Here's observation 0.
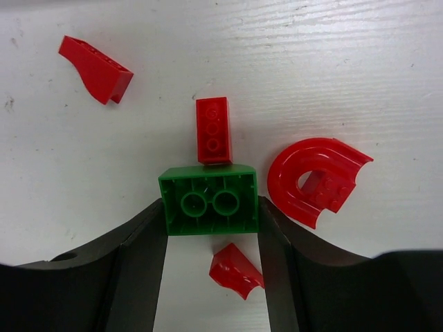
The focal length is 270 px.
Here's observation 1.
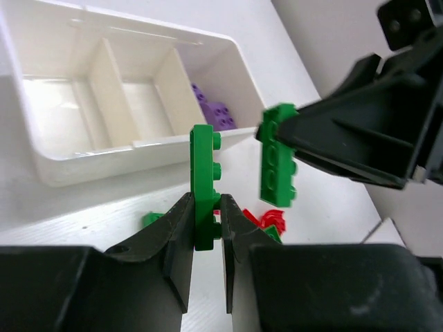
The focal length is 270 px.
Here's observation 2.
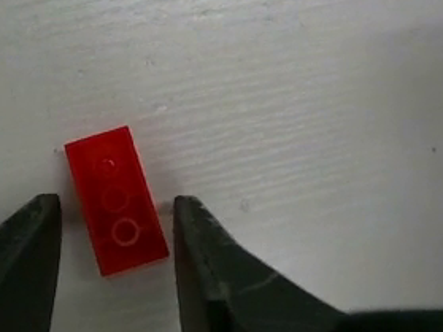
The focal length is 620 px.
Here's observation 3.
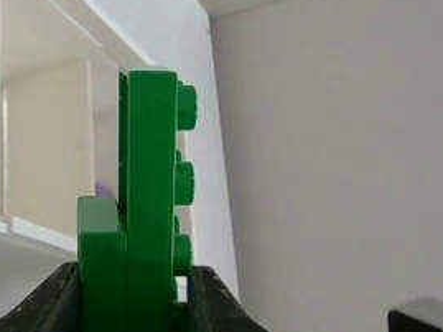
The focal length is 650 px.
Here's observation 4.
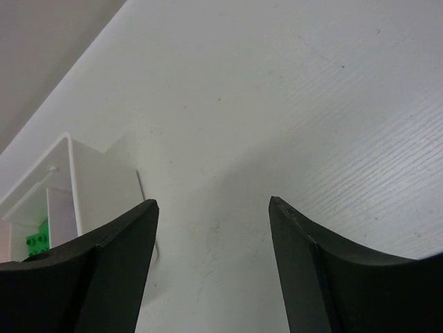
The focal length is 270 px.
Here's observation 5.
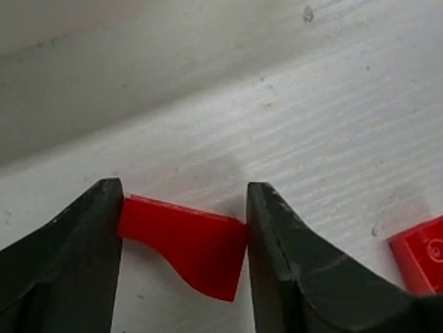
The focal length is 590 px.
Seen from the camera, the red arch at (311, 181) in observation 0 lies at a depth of 142 mm.
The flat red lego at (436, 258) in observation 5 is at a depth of 160 mm.
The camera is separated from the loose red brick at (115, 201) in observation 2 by 150 mm.
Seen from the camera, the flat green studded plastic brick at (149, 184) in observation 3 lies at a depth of 129 mm.
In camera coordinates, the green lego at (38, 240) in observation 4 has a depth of 324 mm.
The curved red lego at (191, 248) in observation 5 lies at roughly 147 mm from the camera.
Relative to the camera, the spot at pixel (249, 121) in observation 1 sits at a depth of 372 mm.
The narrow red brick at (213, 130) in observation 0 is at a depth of 138 mm.
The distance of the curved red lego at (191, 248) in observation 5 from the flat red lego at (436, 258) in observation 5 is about 67 mm.
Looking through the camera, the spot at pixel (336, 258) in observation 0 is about 67 mm away.
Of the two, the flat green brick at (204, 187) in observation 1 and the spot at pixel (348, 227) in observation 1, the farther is the spot at pixel (348, 227) in observation 1.
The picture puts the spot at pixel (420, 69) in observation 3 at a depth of 874 mm.
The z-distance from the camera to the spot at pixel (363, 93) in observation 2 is 165 mm.
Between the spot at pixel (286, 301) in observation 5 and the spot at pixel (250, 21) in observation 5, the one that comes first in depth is the spot at pixel (286, 301) in observation 5.
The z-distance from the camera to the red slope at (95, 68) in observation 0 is 134 mm.
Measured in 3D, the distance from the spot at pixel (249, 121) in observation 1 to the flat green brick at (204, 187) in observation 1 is 251 mm.
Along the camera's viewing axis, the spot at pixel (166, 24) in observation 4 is 392 mm out.
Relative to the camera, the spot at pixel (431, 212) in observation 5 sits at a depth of 170 mm.
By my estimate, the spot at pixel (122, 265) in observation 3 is 130 mm from the camera.
